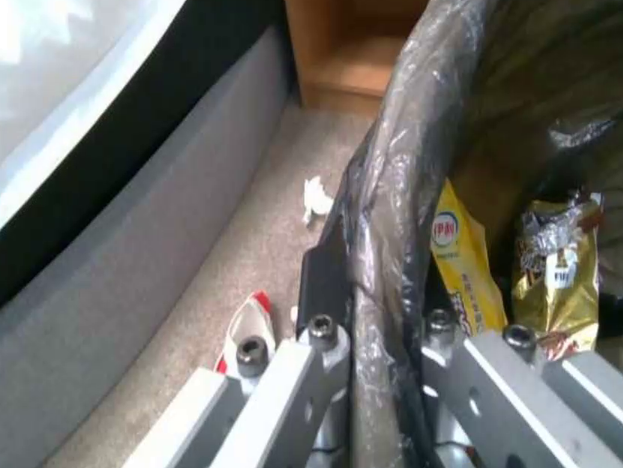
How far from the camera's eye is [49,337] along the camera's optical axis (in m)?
0.554

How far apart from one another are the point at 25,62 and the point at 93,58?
7.3 cm

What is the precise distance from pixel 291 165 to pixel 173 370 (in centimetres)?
41.7

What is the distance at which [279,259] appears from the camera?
73.1 centimetres

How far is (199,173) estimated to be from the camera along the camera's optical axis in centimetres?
71.1

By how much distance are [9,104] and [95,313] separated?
0.263 metres

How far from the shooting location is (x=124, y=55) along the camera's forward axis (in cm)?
51.1

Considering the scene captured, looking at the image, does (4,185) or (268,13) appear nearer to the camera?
(4,185)

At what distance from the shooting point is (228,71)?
746 millimetres

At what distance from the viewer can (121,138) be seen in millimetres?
580

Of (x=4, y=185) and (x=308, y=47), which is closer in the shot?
(x=4, y=185)

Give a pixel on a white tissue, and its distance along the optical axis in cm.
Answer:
[316, 196], 78.0 cm

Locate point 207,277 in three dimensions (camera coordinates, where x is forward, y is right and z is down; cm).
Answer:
(73.4, -20.3, 6.4)

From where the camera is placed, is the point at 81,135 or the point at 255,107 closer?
the point at 81,135

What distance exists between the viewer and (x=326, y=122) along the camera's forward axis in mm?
931

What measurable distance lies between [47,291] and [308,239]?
1.384 feet

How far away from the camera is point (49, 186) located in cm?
50.9

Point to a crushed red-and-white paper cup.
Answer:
(244,328)

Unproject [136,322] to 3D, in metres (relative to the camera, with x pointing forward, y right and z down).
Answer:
(0.665, -0.307, 0.116)
